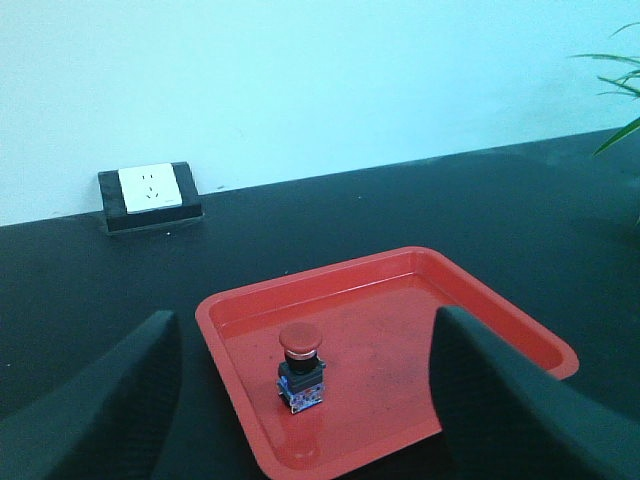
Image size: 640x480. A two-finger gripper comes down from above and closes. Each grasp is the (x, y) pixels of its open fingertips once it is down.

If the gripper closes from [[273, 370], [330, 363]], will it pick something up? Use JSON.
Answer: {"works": true}

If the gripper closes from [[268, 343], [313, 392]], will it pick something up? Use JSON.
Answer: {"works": true}

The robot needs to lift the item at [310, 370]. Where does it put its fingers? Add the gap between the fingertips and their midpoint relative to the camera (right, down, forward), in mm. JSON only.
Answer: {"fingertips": [[268, 361], [333, 361]], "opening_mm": 59, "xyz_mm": [-8, 131, 451]}

